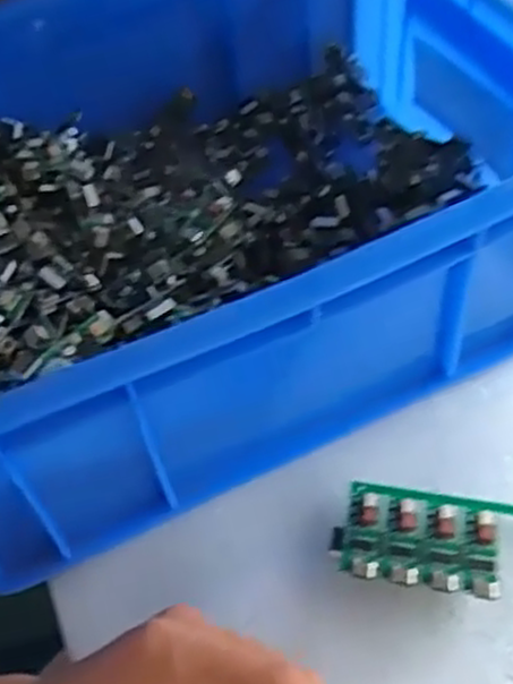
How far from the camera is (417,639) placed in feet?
1.11

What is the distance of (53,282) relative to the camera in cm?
39.2

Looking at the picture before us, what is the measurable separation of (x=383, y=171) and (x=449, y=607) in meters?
0.24

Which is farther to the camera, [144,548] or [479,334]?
[479,334]

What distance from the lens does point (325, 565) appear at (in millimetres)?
359

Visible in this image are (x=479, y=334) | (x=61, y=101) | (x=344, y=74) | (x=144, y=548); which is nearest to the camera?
(x=144, y=548)

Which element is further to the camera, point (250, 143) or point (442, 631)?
point (250, 143)

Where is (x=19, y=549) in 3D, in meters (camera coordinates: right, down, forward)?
(-0.100, 0.087, 0.354)

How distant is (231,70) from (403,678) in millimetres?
357

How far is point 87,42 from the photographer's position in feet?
1.50

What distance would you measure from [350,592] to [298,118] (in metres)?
0.30

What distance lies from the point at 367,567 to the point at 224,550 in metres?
0.07

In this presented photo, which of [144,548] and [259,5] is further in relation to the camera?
[259,5]

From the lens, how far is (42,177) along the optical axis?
0.44 metres

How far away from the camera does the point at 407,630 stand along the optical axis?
0.34m

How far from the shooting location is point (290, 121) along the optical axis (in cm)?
52.3

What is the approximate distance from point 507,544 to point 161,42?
328 mm

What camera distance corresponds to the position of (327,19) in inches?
20.25

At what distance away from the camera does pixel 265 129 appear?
0.52m

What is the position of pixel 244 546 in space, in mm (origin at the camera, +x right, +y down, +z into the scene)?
(-6, 89, 371)

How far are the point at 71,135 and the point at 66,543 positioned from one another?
0.771ft

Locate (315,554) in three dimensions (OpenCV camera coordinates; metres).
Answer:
(0.025, 0.090, 0.363)

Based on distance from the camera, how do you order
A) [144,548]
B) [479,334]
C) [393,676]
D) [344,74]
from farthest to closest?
[344,74], [479,334], [144,548], [393,676]
